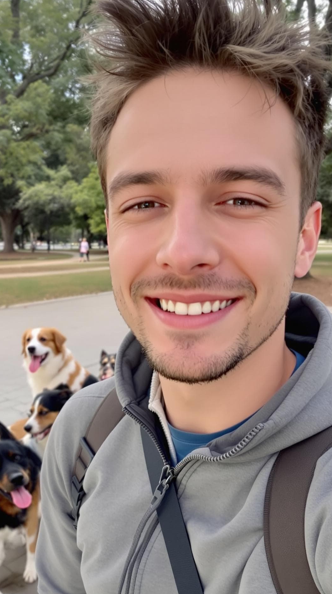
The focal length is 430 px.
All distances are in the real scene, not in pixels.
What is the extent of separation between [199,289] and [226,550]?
601mm

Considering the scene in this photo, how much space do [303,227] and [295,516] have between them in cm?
74

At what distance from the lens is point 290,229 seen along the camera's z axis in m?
1.10

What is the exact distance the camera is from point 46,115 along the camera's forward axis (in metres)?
17.2

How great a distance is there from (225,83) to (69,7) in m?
18.4

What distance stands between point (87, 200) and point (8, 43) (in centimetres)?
2125

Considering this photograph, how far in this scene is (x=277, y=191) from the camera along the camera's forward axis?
1.07m

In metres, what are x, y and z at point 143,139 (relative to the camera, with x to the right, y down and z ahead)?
(-0.06, -0.39, 1.10)

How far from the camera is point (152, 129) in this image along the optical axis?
3.60 feet

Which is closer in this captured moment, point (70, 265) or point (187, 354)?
point (187, 354)

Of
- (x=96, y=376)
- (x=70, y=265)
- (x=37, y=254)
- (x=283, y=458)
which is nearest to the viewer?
(x=283, y=458)

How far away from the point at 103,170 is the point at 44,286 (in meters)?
16.3

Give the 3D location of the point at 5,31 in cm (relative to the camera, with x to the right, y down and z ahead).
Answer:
(-475, -777, 1313)

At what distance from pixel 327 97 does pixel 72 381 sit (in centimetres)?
403

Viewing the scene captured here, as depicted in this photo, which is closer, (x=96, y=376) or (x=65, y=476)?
(x=65, y=476)

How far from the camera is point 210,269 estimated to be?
102cm

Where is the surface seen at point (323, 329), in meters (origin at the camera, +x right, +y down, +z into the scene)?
(0.41, 0.09, 1.16)

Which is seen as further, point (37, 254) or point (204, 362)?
point (37, 254)

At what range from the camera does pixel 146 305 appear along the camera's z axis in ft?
3.64

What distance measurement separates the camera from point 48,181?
34436mm

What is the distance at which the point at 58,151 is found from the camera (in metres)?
26.4

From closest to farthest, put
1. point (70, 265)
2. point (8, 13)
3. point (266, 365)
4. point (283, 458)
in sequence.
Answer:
point (283, 458) → point (266, 365) → point (8, 13) → point (70, 265)

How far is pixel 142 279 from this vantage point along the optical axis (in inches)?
43.2
